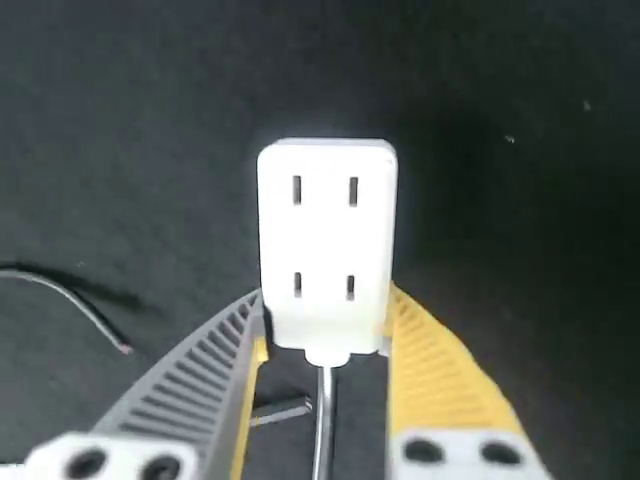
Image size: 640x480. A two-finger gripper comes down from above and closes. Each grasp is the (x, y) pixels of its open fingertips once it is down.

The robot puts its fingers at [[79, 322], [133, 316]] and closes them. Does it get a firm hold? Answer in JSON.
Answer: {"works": false, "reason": "slips"}

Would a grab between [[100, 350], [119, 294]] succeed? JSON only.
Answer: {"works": true}

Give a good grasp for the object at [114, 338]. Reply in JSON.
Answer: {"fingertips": [[93, 342], [119, 295]]}

